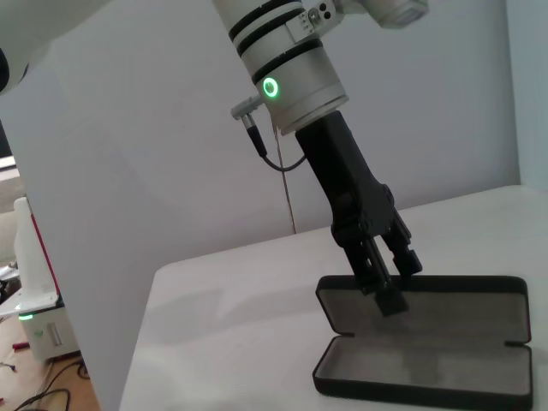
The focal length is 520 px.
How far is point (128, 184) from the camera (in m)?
0.767
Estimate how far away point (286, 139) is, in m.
0.774
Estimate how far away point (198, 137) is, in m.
0.758
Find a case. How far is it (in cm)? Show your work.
Location: (455, 351)
Edge pixels: (331, 340), (524, 344)
Span in pixels = √((524 - 331)² + (344 - 340)²) = 193 px
True span ≈ 16.0 cm
Distance from the camera = focal length · true span / span in pixels = 520 · 16.0 / 193 = 43.1 cm
